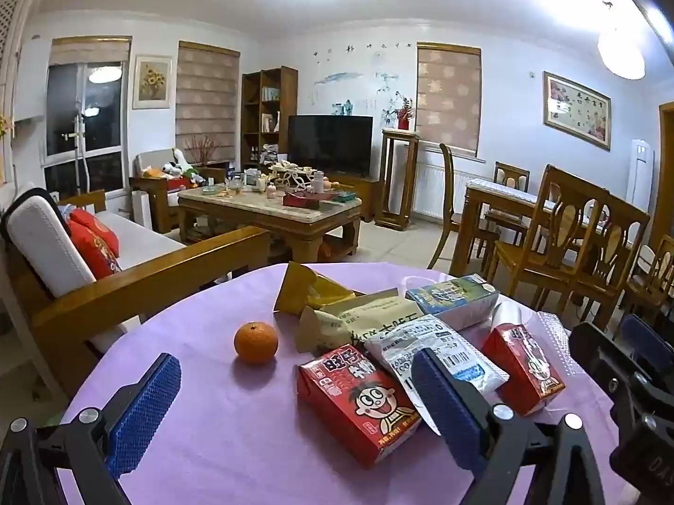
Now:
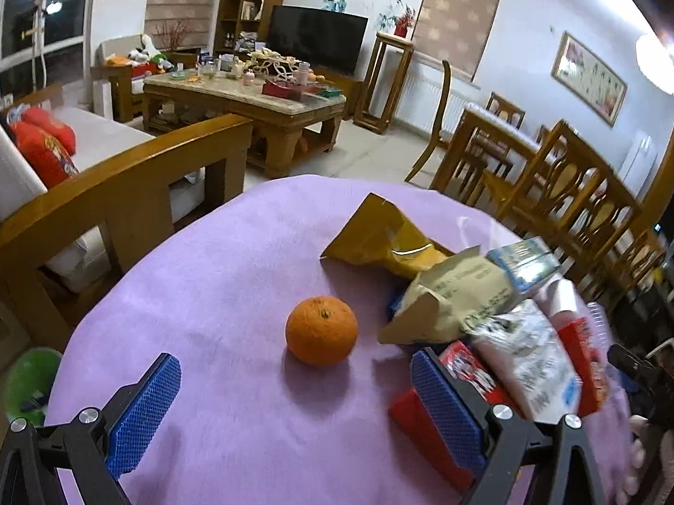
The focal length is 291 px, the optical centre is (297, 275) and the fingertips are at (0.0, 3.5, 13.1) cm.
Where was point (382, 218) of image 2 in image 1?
[304, 278]
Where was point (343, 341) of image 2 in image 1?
[264, 344]
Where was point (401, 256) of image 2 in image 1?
[321, 300]
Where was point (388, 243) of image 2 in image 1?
[309, 293]
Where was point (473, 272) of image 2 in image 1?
[383, 305]
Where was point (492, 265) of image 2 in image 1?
[405, 299]
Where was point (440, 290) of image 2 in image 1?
[344, 317]
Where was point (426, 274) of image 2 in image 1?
[330, 306]
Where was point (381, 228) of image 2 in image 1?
[305, 285]
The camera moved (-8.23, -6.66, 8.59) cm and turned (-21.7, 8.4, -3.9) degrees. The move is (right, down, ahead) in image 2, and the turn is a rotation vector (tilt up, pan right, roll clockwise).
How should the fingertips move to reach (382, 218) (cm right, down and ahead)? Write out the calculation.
Same point in image 1: (304, 278)
Lens distortion: small
With the camera's turn undone = (304, 278) rotated by (21.7, -8.4, 3.9) degrees = (263, 161)
Disparity in x = 263 - 382 = -119 px
Pixels from centre = 263 - 297 = -34 px
Depth = (focal length × move right - pixels from centre × move ahead) / disparity = (291 × (-8.23) - (-34) × 8.59) / (-119) = (-2394.93 - (-292.06)) / (-119) = -2102.87 / (-119) = 17.7 cm
Right of the camera ≈ 5.4 cm
Down from the camera ≈ -3.6 cm
From the fingertips = (right, down, depth) - fingertips = (5.4, -3.6, 17.7) - (0.0, 3.5, 13.1) = (5.4, -7.1, 4.6) cm
Between the fingers? no
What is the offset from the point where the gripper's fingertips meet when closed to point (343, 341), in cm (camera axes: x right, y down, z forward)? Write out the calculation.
Same point in image 1: (264, 344)
Lens distortion: small
With the camera's turn undone = (264, 344) rotated by (21.7, -8.4, 3.9) degrees = (219, 229)
Disparity in x = 219 - 343 = -124 px
Pixels from centre = 219 - 297 = -78 px
Depth = (focal length × move right - pixels from centre × move ahead) / disparity = (291 × (-8.23) - (-78) × 8.59) / (-124) = (-2394.93 - (-670.02)) / (-124) = -1724.91 / (-124) = 13.9 cm
Right of the camera = (x - centre x) × depth / focal length = (343 - 297) × 13.9 / 291 = 2.2 cm
Down from the camera = (y - centre y) × depth / focal length = (341 - 275) × 13.9 / 291 = 3.2 cm
From the fingertips = (right, down, depth) - fingertips = (2.2, 3.2, 13.9) - (0.0, 3.5, 13.1) = (2.2, -0.3, 0.8) cm
Between the fingers? maybe
